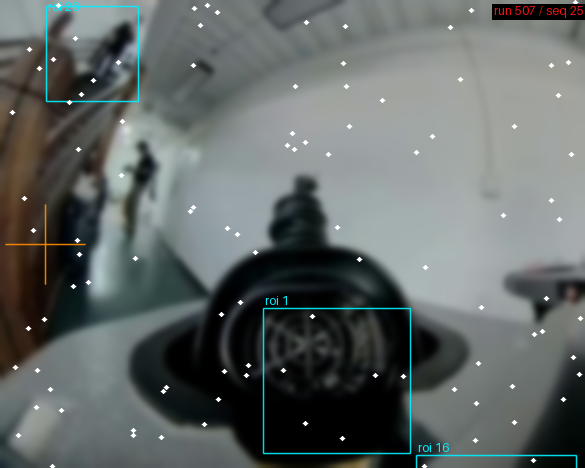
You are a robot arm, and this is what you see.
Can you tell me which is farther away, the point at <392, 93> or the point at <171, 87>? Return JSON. {"value": "point at <171, 87>"}
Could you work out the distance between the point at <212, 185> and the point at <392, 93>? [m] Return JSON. {"value_m": 1.969}
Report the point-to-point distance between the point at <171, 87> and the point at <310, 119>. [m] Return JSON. {"value_m": 2.794}
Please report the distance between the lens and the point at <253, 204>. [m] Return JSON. {"value_m": 1.428}
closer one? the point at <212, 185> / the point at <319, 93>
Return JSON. {"value": "point at <319, 93>"}
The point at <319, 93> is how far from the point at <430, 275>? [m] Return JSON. {"value_m": 1.416}
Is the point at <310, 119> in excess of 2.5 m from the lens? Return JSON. {"value": false}
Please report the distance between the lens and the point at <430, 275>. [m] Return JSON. {"value_m": 0.632}
